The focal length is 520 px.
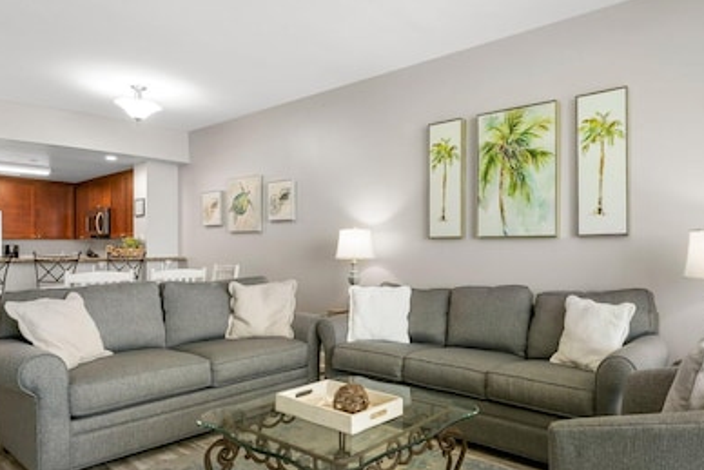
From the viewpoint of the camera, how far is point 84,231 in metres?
9.38

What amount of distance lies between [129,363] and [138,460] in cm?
53

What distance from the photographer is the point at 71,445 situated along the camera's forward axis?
2.77m

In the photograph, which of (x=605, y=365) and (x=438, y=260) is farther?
(x=438, y=260)

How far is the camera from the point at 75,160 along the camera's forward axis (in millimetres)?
7243

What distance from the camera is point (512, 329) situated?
3.22 m

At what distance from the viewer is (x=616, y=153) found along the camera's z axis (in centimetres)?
315

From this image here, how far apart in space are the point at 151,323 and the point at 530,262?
2.67 metres

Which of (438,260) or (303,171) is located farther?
(303,171)

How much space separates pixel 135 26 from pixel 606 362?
147 inches

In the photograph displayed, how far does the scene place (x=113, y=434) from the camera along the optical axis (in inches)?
115

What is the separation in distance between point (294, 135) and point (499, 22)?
267 centimetres

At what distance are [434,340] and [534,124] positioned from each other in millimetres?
1694

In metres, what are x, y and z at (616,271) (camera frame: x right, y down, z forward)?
(1.71, 0.23, 3.14)

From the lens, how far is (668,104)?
9.67 ft

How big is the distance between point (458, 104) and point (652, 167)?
5.32ft

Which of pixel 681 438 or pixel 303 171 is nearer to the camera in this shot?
pixel 681 438

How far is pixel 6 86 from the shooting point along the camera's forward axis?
5.39 meters

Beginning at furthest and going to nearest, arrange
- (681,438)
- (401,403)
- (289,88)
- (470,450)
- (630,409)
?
1. (289,88)
2. (470,450)
3. (401,403)
4. (630,409)
5. (681,438)

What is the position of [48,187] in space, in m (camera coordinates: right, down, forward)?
(-4.91, -0.76, 9.41)

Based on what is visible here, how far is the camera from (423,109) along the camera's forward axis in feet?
14.3

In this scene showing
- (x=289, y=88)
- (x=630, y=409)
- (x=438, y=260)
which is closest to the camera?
(x=630, y=409)

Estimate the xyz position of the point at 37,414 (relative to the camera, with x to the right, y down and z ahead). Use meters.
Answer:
(-1.47, 0.86, 2.69)
